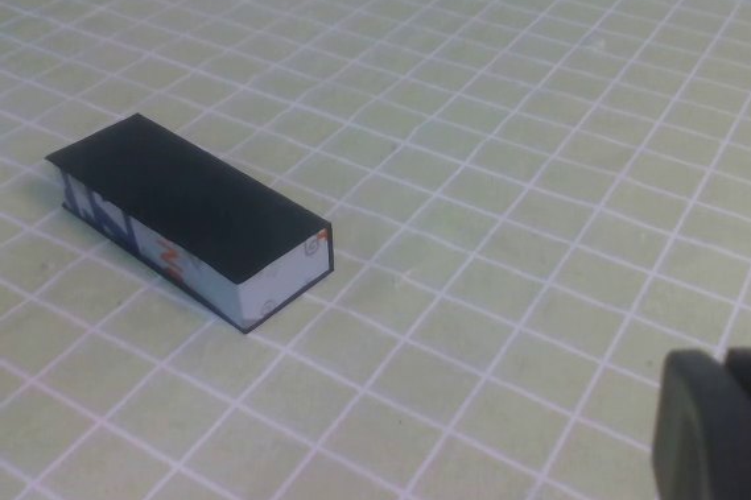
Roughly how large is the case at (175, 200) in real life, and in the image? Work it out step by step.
True size ~ 16.8 cm
Edges: (85, 137), (305, 291)
Size in pixels = sqrt((305 - 85)**2 + (291 - 137)**2) = 269 px
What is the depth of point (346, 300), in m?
0.467
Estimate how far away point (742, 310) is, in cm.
46.3
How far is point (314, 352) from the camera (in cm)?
43.5
